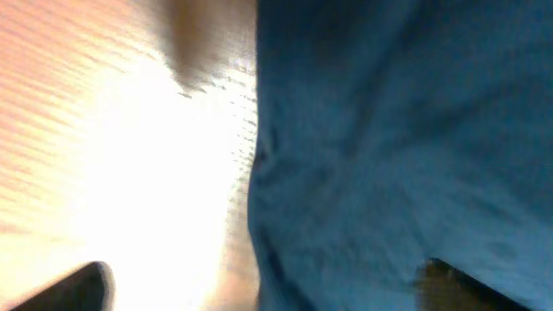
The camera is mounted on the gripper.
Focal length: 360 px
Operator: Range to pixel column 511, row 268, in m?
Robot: 0.199 m
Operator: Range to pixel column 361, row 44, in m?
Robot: 0.138 m
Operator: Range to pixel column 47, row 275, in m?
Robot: 0.189 m
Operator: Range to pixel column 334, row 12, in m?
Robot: 0.132 m
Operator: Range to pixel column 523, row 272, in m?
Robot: 0.201 m
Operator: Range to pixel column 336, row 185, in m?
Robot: 0.169 m
